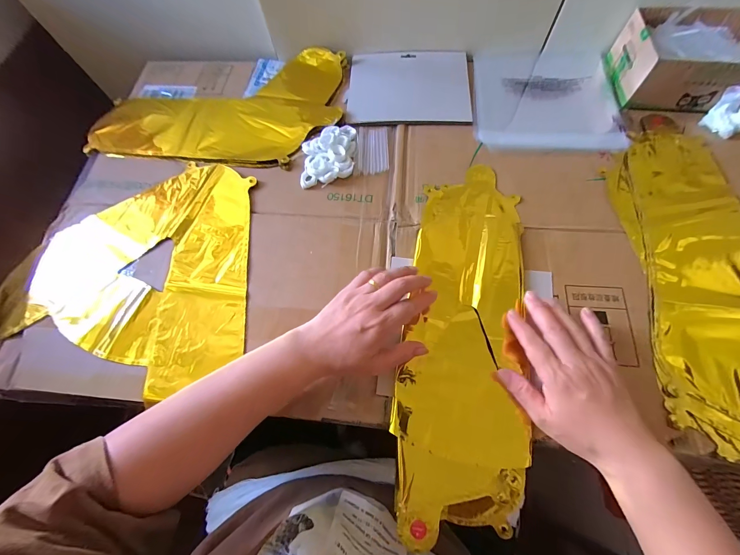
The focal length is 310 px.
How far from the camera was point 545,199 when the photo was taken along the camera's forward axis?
415 millimetres

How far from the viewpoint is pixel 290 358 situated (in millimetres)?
286

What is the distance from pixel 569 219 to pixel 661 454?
265 mm

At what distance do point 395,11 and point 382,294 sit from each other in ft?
1.923

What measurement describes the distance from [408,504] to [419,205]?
344mm

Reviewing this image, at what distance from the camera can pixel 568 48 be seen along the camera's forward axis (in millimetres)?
536

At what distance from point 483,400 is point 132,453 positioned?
312mm

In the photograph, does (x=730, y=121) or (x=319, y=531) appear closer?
(x=319, y=531)

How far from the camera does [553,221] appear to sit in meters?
0.401

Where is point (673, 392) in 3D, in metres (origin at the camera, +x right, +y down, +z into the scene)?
(0.314, 0.119, 0.322)

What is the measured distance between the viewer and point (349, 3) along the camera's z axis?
0.553 m

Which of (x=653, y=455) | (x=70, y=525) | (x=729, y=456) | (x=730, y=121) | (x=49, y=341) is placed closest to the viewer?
(x=70, y=525)

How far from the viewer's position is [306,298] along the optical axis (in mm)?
382

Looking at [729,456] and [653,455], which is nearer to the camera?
[653,455]

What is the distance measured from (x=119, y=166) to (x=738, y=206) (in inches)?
34.60

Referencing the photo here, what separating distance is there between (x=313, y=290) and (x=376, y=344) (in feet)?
0.411

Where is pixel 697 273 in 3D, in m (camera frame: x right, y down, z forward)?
(0.384, -0.004, 0.365)

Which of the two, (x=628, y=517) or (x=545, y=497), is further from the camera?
(x=545, y=497)

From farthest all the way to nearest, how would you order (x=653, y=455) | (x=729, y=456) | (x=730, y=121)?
(x=730, y=121), (x=729, y=456), (x=653, y=455)

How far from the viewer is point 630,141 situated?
44.1 centimetres

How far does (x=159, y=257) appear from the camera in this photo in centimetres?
41.1

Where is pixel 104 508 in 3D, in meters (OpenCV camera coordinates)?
(-0.181, 0.157, 0.212)

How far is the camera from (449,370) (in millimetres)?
344
